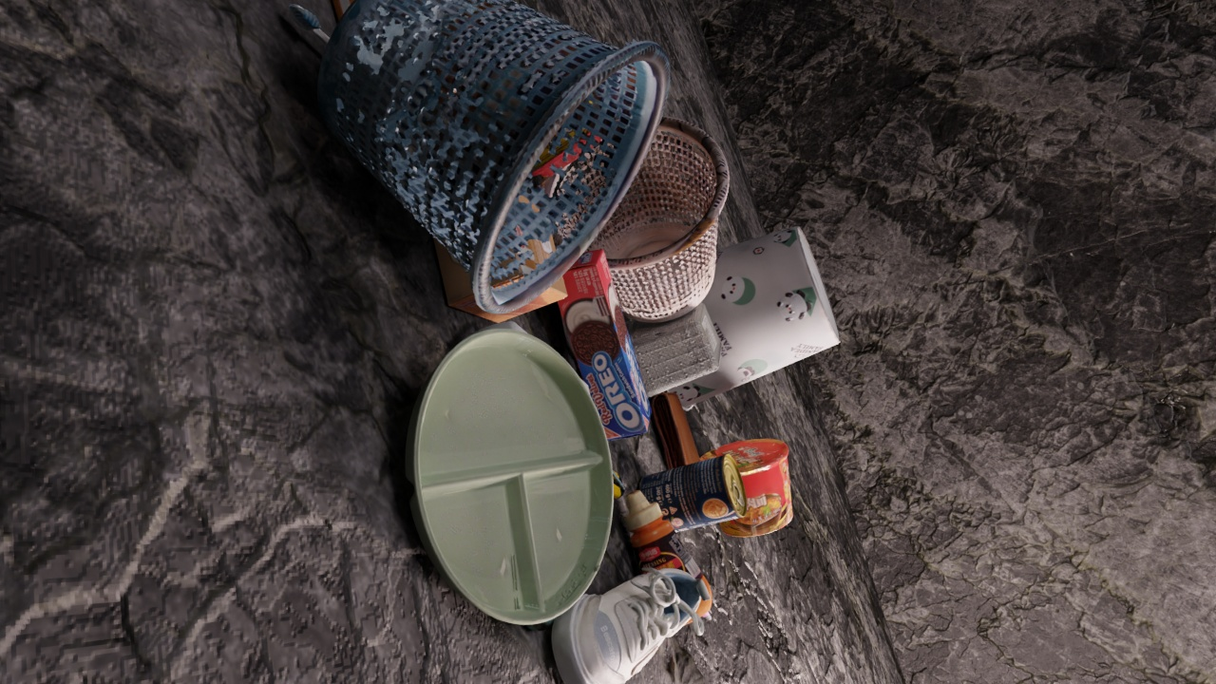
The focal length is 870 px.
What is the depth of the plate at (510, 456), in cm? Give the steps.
Edges: (510, 321), (510, 623)
True span parallel to the image plane: about 23.7 cm
Span in pixels = 623 - 321 = 302 px
Distance = focal length * true span / span in pixels = 870 * 23.7 / 302 = 68.3 cm
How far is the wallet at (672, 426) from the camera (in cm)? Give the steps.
Edges: (661, 393), (684, 465)
True span parallel to the image plane: about 10.4 cm
Span in pixels = sqrt((684 - 661)^2 + (465 - 393)^2) = 76 px
Distance = focal length * true span / span in pixels = 870 * 10.4 / 76 = 119.1 cm
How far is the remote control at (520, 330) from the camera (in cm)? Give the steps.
Edges: (473, 334), (589, 392)
True span parallel to the image plane: about 11.7 cm
Span in pixels = sqrt((589 - 473)^2 + (392 - 334)^2) = 130 px
Distance = focal length * true span / span in pixels = 870 * 11.7 / 130 = 78.3 cm
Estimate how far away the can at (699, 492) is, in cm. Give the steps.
Edges: (647, 500), (741, 477)
True span parallel to the image plane: about 11.4 cm
Span in pixels = sqrt((741 - 647)^2 + (500 - 477)^2) = 97 px
Distance = focal length * true span / span in pixels = 870 * 11.4 / 97 = 102.2 cm
